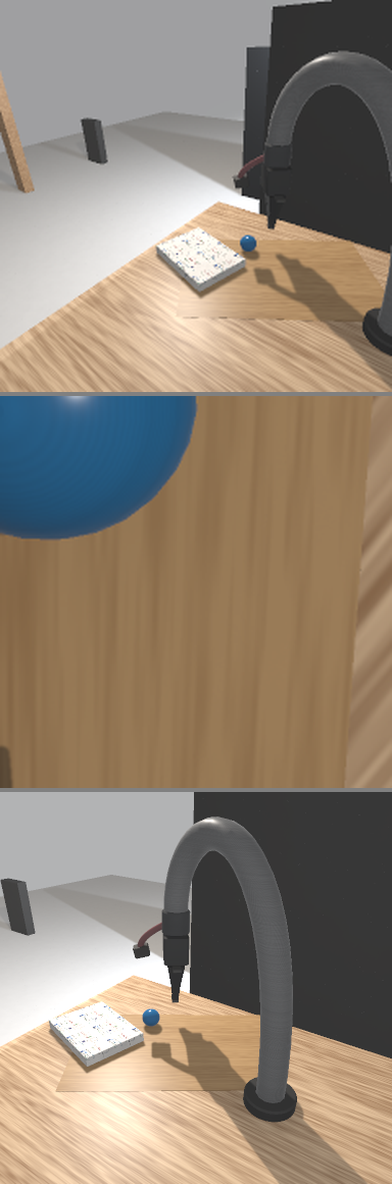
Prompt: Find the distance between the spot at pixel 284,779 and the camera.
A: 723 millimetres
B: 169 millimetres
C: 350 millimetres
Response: B

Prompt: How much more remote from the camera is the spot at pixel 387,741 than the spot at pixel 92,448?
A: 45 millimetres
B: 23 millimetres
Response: A

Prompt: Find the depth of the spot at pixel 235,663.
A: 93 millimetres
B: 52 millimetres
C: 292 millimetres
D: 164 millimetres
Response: D

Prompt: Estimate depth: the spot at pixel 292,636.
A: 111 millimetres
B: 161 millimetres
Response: B

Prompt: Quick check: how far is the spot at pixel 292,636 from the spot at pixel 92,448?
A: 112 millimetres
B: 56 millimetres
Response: B

